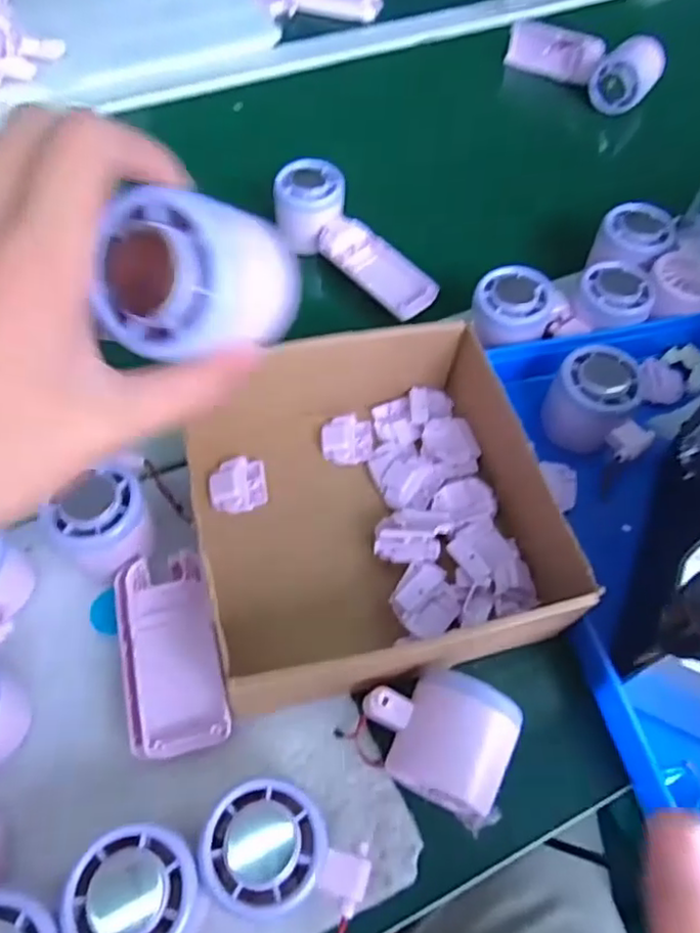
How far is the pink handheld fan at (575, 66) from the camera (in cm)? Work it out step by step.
Edge pixels: (503, 58), (660, 79)
Actual span ≈ 17.2 cm
Span in pixels = √((660 − 503)² + (79 − 58)²) = 158 px
Focal length ≈ 660 px
Distance from the camera = focal length × actual span / span in pixels = 660 × 17.2 / 158 = 71.8 cm
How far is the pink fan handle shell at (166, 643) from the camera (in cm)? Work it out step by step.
Edge pixels: (143, 557), (170, 758)
Actual span ≈ 11.0 cm
Span in pixels = √((170 − 143)² + (758 − 557)²) = 203 px
Distance from the camera = focal length × actual span / span in pixels = 660 × 11.0 / 203 = 35.8 cm
